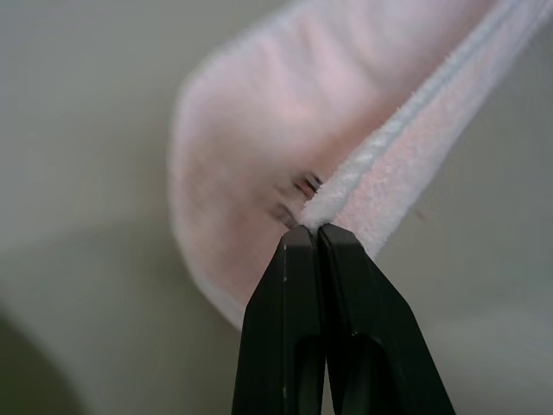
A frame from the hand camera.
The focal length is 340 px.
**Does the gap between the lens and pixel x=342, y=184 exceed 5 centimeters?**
Yes.

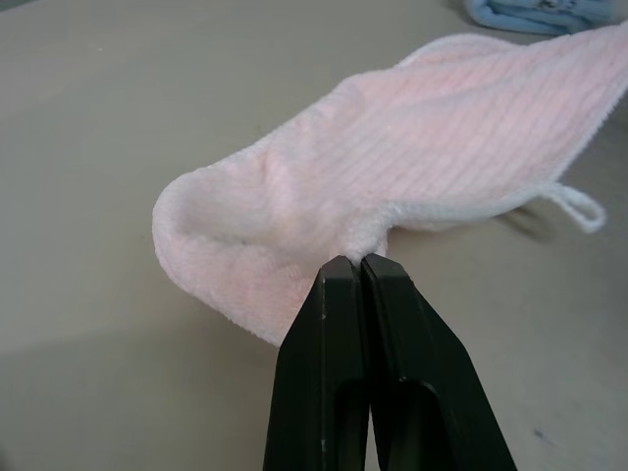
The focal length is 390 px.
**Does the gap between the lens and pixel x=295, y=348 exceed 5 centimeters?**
Yes.

